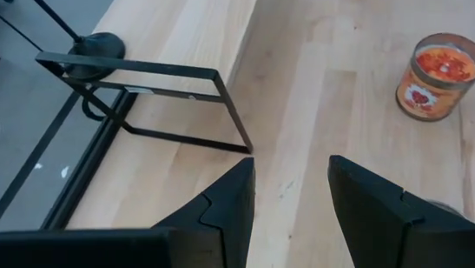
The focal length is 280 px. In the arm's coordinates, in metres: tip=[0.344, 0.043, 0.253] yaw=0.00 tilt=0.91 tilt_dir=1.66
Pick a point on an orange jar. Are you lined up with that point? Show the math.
Orange jar: pixel (447, 65)
Spot straight below the gripper: (298, 251)
Offset right in the picture ≈ 0.189 m
Offset up in the picture ≈ 0.184 m
Picture right, in the arm's axes = (cos(yaw), sin(yaw)) = (cos(0.00), sin(0.00)) = (1.000, 0.000)
Picture up, in the arm's axes = (-sin(yaw), cos(yaw)) = (0.000, 1.000)
Move = offset right × picture right + offset up × picture up = 0.189 × (1.000, 0.000) + 0.184 × (0.000, 1.000) = (0.189, 0.184) m
New position = tip + move = (0.344, 0.043) + (0.189, 0.184) = (0.533, 0.227) m
Distance to move = √(0.189² + 0.184²) = 0.264 m
Lined up (within 0.02 m)? 0.264 ≥ 0.02, so no
